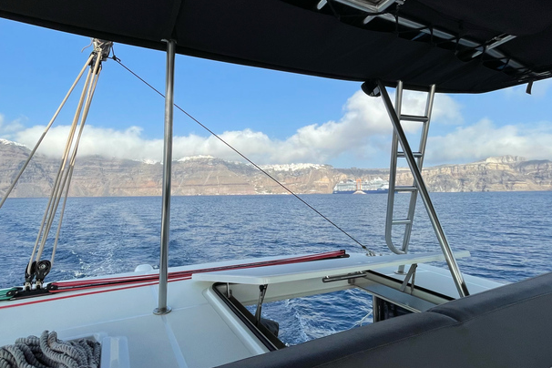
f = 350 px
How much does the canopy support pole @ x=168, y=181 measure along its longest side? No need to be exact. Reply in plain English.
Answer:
Somewhere around 1.4 metres.
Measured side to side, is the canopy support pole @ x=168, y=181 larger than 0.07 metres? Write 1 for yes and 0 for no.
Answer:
0
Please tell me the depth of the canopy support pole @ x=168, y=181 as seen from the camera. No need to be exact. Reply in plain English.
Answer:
1.8 metres from the camera.
